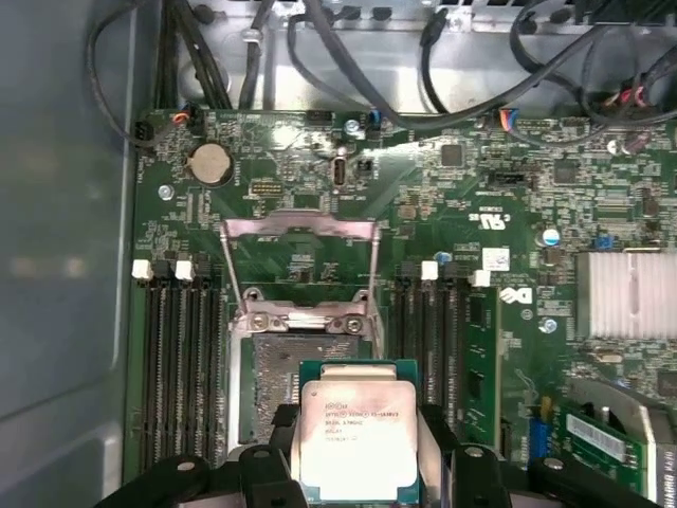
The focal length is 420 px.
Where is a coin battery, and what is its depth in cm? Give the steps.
Pixel: (209, 163)
Endpoints: (192, 149), (229, 177)
Apparent span = √((229 − 192)² + (177 − 149)²) = 46 px
Physical span ≈ 2.4 cm
Depth = focal length × physical span / apparent span = 420 × 2.4 / 46 = 21.9 cm
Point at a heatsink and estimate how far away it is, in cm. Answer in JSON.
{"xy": [629, 295], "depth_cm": 19.9}
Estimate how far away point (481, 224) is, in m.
0.213
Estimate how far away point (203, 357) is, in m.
0.209
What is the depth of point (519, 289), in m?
0.210
